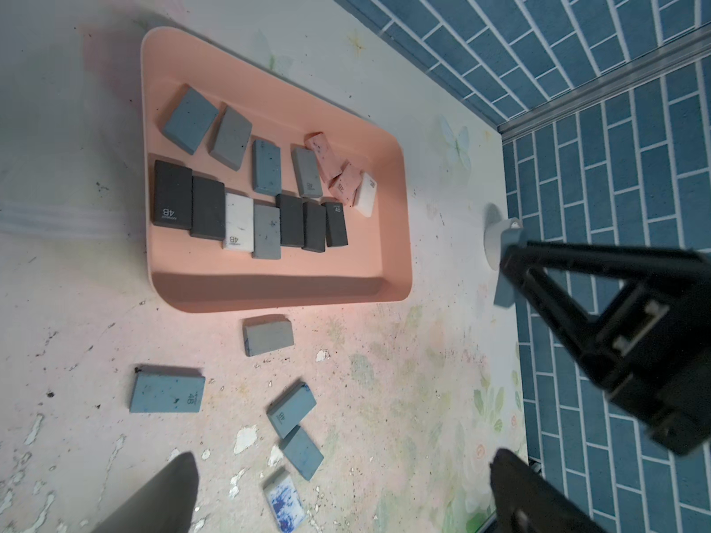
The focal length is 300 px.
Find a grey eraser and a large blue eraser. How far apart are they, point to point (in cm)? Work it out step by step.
Grey eraser: pixel (233, 132), depth ≈ 25.8 cm
Large blue eraser: pixel (298, 448), depth ≈ 28.1 cm
Offset across the image ≈ 27.3 cm
Depth offset = 28.1 - 25.8 = 2.3 cm
Total distance = sqrt(offset across the image^2 + depth offset^2) = sqrt(27.3^2 + 2.3^2) = 27.4 cm
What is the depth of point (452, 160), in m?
0.529
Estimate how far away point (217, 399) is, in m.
0.245
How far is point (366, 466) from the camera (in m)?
0.346
